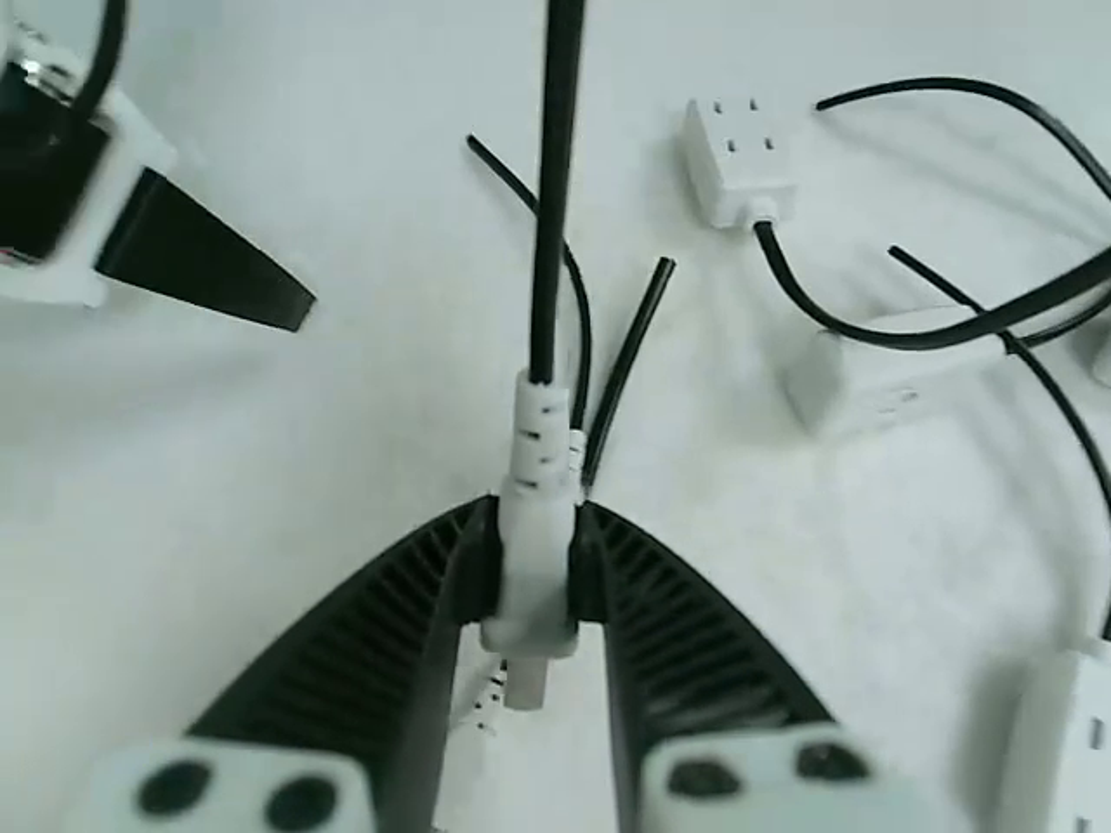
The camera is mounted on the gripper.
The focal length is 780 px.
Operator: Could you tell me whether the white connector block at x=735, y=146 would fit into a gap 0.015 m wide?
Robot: no
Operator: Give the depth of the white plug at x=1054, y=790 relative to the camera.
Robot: about 0.169 m
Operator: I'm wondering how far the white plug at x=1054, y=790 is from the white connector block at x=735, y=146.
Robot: about 0.191 m
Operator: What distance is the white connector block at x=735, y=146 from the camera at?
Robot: about 0.246 m
